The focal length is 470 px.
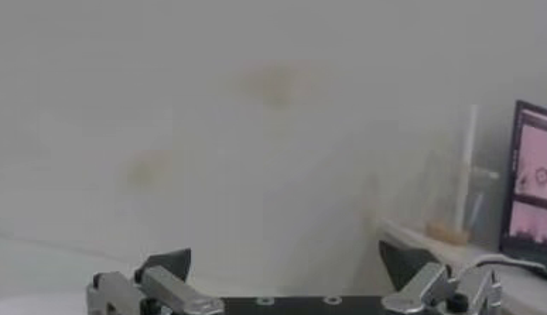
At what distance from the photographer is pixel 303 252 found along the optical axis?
0.784m

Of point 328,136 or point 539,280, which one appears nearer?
point 539,280

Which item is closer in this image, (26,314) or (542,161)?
(26,314)

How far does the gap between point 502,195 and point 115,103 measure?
624mm

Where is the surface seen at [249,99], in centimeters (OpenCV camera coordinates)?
(-3.8, -9.1, 72.8)

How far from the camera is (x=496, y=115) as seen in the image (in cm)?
83.4

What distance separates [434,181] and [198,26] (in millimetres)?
464

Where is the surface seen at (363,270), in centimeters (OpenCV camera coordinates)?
(15.7, 19.6, 81.6)

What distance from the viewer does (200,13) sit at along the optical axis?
2.283 feet

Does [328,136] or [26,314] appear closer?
[26,314]

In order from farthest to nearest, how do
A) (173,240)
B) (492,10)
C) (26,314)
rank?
1. (492,10)
2. (173,240)
3. (26,314)

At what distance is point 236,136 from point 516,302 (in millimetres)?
436

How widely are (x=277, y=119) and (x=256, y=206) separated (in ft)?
0.475

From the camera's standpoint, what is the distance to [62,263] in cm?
62.9

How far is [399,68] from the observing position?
780 mm

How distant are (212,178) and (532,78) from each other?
60.3 cm

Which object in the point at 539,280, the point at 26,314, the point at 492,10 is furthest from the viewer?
the point at 492,10

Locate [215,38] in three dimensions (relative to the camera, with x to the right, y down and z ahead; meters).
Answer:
(-0.088, -0.181, 0.705)

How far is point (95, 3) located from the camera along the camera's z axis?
664 mm

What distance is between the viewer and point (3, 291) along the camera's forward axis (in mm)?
516

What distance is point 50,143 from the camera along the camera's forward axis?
2.189 feet

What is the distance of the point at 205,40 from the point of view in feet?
2.303

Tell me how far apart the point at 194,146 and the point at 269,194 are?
0.471 feet
